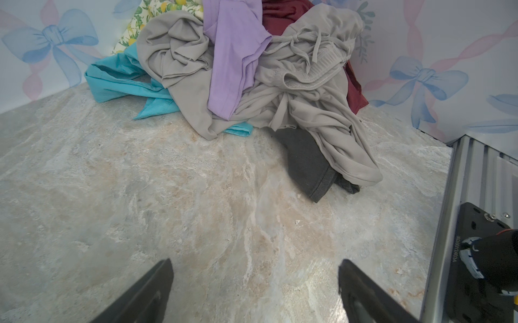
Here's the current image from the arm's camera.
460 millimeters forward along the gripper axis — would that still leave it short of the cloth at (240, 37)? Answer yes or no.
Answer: no
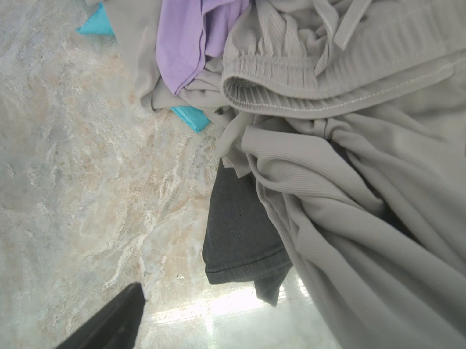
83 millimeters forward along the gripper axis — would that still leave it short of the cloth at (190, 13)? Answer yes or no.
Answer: yes
